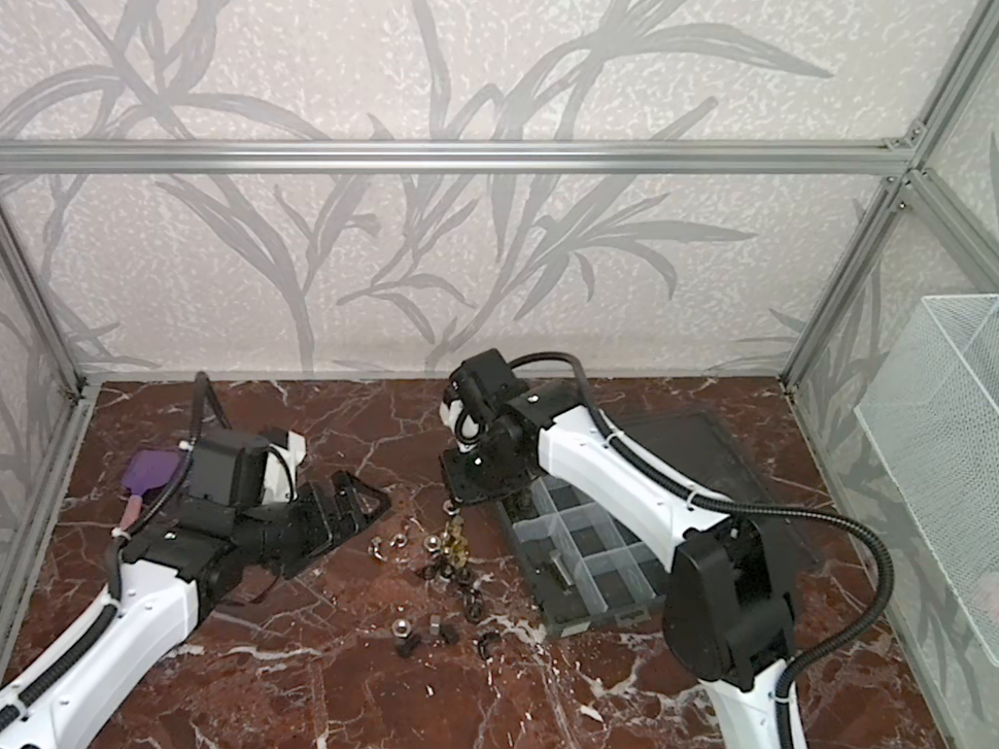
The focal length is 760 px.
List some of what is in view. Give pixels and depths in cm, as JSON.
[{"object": "brass wing nut", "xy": [458, 549], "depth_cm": 102.4}]
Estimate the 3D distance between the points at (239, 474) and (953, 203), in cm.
91.1
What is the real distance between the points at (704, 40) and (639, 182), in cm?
18.7
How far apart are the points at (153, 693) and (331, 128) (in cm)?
73.1
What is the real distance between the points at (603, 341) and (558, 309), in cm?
10.6
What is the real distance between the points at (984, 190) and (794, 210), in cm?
22.0
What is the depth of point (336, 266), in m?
1.127
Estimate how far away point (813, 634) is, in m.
0.958
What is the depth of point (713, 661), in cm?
58.3
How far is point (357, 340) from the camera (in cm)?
123.0
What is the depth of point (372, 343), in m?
1.230
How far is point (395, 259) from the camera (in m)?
1.119
